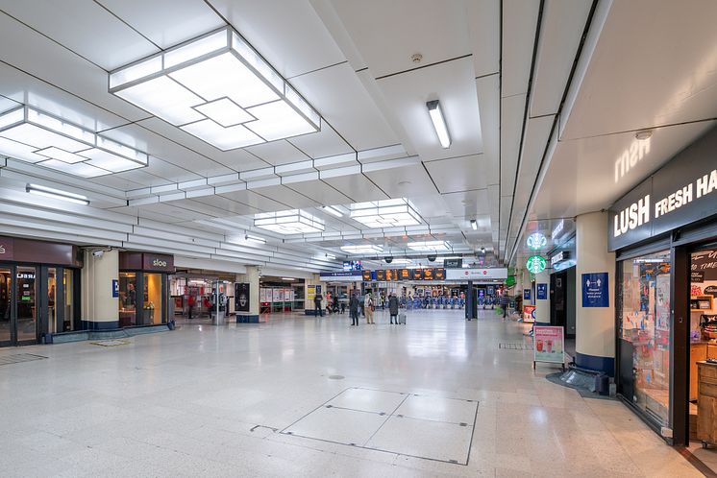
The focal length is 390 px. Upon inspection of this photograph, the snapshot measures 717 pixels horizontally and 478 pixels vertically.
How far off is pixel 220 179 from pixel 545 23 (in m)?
6.12

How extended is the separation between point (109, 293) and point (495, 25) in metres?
13.1

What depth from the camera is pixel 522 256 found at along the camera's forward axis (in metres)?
15.5

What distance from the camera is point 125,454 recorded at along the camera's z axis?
3.65 meters

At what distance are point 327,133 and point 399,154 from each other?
117 centimetres

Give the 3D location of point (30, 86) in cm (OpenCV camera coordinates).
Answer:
(-354, -164, 423)

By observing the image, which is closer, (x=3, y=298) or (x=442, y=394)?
(x=442, y=394)

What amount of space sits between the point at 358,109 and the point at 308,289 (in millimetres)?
19778

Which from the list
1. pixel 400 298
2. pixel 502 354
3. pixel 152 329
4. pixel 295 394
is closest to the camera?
pixel 295 394

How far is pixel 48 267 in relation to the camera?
11.1 meters

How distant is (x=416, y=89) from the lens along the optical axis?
3736mm

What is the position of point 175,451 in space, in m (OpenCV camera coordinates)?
(-1.73, 2.01, 3.70)

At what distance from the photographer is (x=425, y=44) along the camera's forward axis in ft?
10.1

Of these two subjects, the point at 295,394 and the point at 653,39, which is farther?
the point at 295,394

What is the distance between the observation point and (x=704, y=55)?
7.44 ft

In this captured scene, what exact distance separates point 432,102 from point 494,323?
16213mm

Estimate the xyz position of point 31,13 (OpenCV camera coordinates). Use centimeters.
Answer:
(-260, -179, 311)

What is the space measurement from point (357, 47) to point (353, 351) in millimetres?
7741

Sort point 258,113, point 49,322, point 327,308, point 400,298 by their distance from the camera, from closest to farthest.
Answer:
point 258,113, point 49,322, point 327,308, point 400,298

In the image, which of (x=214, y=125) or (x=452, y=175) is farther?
(x=452, y=175)

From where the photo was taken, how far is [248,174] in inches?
275

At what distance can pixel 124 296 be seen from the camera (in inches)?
541

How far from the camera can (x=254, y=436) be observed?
406cm
